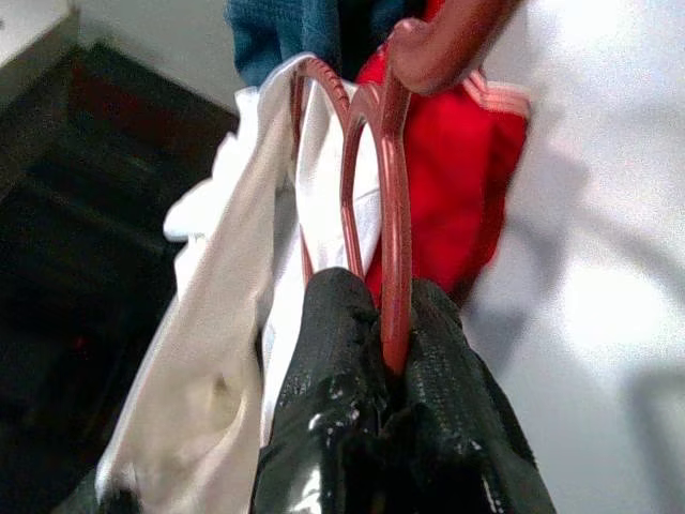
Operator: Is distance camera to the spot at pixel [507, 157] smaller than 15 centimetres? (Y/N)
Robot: N.
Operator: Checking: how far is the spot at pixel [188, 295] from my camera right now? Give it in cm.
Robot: 21.9 centimetres.
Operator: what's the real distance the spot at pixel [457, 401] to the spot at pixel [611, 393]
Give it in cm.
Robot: 9.0 centimetres.
